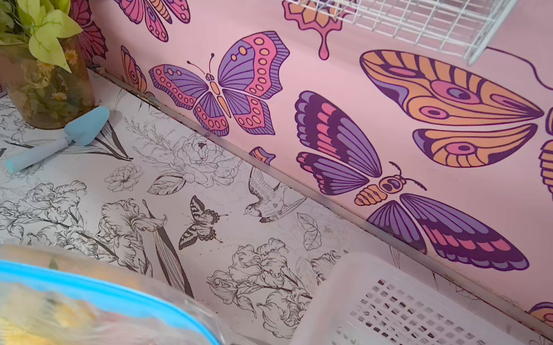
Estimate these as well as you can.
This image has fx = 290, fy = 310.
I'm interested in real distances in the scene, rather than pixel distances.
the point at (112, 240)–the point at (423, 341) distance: 43.0 cm
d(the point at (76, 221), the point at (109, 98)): 29.2 cm
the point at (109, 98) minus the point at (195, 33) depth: 9.8 cm
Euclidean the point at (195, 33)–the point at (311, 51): 20.5 cm
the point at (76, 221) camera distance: 41.1 cm
